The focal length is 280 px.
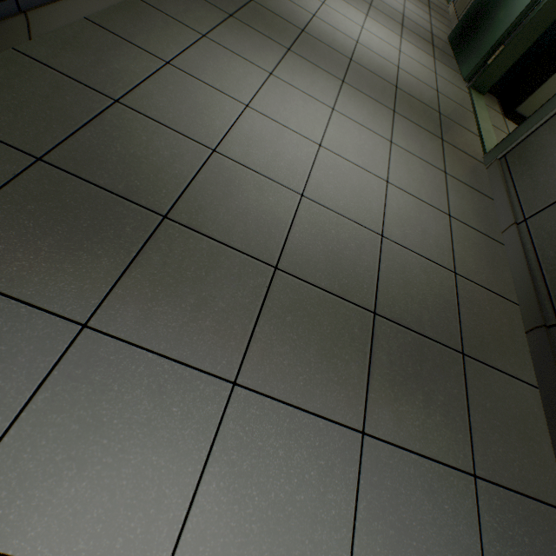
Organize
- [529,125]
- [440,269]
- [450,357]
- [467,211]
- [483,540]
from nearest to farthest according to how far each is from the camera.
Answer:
[483,540]
[450,357]
[440,269]
[467,211]
[529,125]

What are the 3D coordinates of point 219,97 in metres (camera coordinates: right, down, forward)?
(-0.34, -1.05, 1.62)

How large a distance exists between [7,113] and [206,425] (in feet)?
4.66

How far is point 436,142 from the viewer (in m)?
2.37

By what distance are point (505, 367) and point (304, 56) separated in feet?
8.49

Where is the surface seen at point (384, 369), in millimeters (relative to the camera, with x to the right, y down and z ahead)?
(441, 380, 1152)

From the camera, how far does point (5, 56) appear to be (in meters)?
1.23

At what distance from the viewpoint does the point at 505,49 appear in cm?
304

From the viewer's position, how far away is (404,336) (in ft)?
4.17

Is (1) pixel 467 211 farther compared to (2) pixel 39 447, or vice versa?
(1) pixel 467 211

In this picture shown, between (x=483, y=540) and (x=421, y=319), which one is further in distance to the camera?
(x=421, y=319)

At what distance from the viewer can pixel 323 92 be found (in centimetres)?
210

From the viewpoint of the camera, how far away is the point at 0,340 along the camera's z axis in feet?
2.53

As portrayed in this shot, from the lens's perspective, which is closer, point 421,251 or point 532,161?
point 421,251

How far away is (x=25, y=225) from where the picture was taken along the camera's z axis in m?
0.93

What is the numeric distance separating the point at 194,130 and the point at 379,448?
164 centimetres

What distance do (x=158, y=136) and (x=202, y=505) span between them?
145 centimetres

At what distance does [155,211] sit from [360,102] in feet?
6.45

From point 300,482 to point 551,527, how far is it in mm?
1071

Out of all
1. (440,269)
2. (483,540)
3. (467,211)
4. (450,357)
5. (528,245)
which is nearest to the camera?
(483,540)

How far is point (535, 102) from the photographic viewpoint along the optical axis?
316cm

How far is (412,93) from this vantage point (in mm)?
2713

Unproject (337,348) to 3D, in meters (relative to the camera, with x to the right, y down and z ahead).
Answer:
(0.24, 0.29, 1.12)
